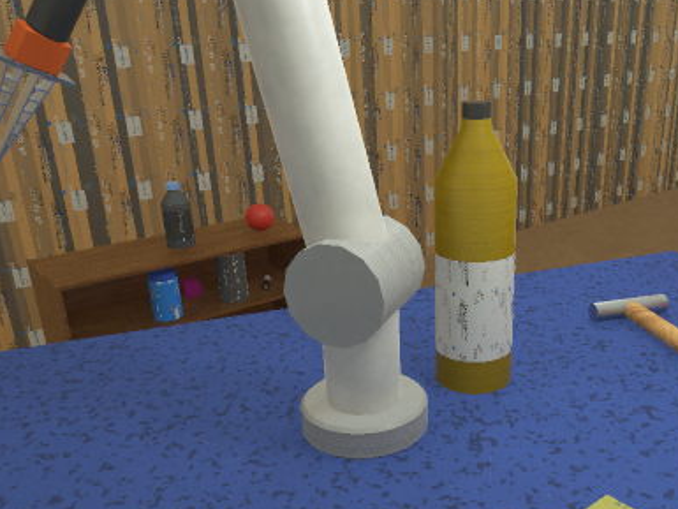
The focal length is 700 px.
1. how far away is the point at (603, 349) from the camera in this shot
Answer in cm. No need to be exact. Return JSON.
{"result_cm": 85}
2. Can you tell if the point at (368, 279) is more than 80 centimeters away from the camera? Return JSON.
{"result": false}
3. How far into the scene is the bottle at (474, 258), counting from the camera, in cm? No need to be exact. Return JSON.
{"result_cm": 71}
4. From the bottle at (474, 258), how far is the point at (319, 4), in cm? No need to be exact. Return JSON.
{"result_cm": 28}
